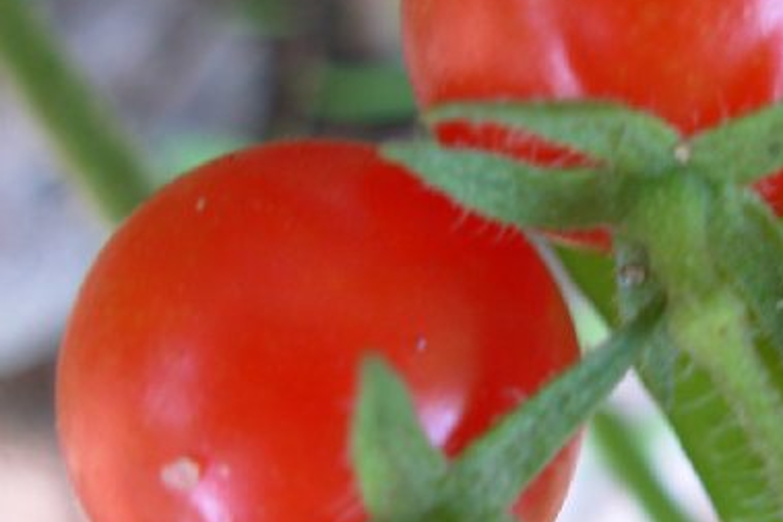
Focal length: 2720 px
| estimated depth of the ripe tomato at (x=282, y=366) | 10.4 cm |
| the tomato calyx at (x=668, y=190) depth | 9.6 cm |
